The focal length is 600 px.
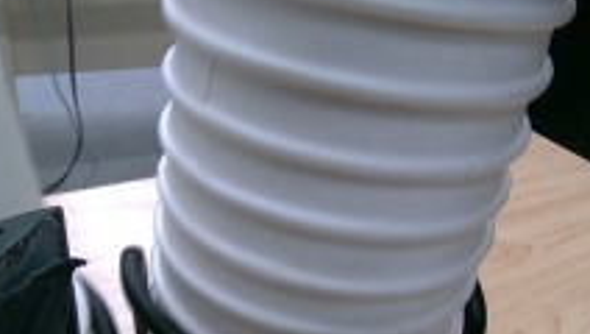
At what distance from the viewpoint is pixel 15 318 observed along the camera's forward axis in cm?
7.2

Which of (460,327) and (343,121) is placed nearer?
(343,121)

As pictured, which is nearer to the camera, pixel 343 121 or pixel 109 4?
pixel 343 121

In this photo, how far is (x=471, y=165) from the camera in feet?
0.393

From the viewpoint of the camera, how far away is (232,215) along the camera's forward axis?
12.7cm

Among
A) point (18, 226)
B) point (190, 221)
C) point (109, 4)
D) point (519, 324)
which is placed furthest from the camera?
point (109, 4)

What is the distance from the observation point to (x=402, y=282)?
0.418 feet

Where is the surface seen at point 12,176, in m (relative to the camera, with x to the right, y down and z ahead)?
(-0.050, 0.002, 0.108)

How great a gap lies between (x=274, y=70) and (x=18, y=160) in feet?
0.166

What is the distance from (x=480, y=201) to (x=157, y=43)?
1.569 metres

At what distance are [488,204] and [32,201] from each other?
95 mm

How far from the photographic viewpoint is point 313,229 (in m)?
0.119

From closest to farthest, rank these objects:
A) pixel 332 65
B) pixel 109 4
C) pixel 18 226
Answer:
1. pixel 18 226
2. pixel 332 65
3. pixel 109 4

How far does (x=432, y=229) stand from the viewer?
0.404ft

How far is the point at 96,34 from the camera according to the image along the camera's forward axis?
1.527 metres

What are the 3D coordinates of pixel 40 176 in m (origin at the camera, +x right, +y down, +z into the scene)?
(-0.723, 0.029, 1.712)

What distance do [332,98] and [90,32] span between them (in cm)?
152.8

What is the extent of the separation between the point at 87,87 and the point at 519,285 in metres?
1.770

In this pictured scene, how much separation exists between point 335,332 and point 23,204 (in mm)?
68

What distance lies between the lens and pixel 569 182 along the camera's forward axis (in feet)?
1.744

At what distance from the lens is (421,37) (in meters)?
0.104

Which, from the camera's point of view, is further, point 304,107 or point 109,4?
point 109,4

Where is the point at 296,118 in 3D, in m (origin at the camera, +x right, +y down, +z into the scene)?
(0.000, -0.009, 0.113)
